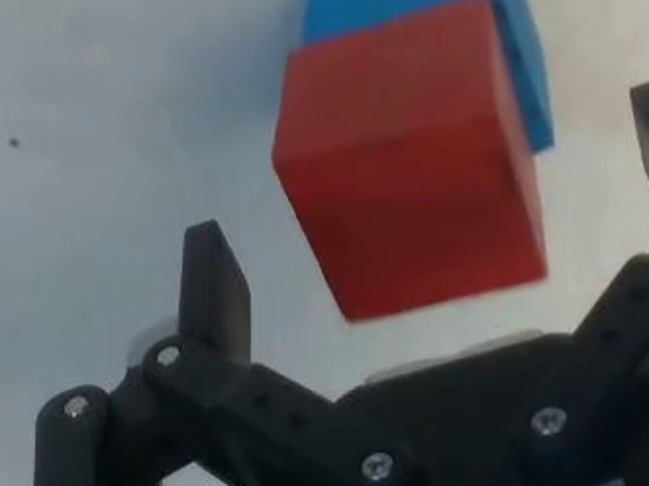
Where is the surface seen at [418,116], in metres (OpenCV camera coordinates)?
(0.019, -0.025, 0.240)

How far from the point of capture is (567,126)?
35.9cm

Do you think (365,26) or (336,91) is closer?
(336,91)

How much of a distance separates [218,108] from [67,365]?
0.417 feet

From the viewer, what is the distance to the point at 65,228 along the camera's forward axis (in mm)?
393

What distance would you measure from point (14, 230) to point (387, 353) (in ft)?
0.441

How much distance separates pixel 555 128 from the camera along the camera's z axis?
1.179 feet

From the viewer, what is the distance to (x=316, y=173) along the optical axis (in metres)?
0.244

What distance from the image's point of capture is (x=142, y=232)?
0.392 m

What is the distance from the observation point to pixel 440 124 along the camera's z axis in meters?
0.235

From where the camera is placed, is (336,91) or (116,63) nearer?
(336,91)

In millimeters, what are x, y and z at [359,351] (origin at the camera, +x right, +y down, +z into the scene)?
(13, 38, 420)

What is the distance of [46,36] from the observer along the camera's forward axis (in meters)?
0.350

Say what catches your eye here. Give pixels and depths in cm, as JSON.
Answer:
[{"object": "blue cube", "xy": [438, 0], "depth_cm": 28.4}, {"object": "red cube", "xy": [416, 155], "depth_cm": 23.9}]

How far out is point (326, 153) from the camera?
0.241 metres

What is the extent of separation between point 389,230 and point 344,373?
182 millimetres

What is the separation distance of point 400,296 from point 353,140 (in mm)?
41

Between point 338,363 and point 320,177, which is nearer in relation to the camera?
point 320,177
